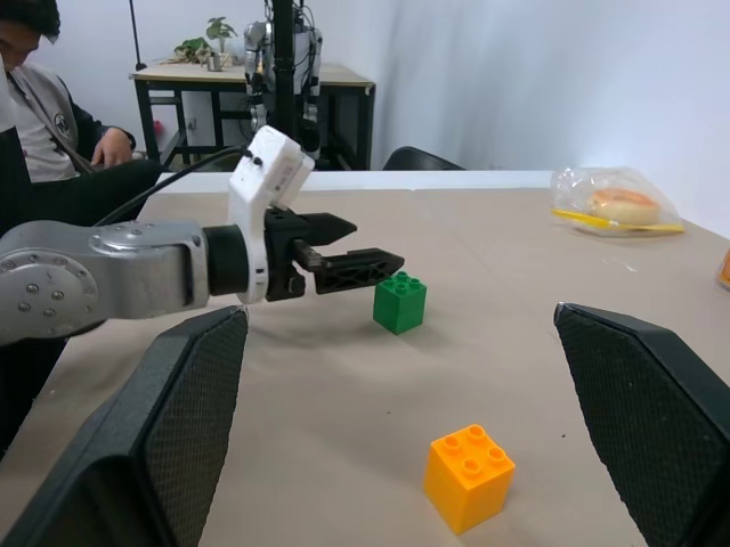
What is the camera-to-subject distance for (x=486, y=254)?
52.1 cm

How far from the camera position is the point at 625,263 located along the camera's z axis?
0.522 metres

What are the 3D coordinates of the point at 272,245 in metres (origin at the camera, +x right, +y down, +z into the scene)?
(-0.057, -0.019, 0.299)

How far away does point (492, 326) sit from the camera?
1.270 feet

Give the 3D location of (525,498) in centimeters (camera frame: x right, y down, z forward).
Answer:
(9.0, 12.1, 24.2)

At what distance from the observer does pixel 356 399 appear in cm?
30.2

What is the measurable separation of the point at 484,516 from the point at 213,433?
198mm

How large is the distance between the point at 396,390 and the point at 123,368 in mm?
191

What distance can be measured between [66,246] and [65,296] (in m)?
0.027

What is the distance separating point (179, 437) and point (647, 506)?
0.073 m

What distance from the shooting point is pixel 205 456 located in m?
0.075

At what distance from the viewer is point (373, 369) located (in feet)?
1.081

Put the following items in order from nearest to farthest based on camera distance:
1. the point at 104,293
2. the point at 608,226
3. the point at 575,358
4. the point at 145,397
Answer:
the point at 145,397 → the point at 575,358 → the point at 104,293 → the point at 608,226

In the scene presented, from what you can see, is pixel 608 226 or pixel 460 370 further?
pixel 608 226

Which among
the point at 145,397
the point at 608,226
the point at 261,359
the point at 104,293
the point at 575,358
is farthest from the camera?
the point at 608,226

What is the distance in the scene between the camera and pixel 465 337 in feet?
1.219

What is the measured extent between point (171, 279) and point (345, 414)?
0.136m

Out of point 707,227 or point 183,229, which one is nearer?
point 183,229

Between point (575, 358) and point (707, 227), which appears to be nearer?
point (575, 358)

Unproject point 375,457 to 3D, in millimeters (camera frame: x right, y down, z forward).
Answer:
(10, 106, 261)

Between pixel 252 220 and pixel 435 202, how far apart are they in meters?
0.438

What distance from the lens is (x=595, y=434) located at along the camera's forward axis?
3.35 inches

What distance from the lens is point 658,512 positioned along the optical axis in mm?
69
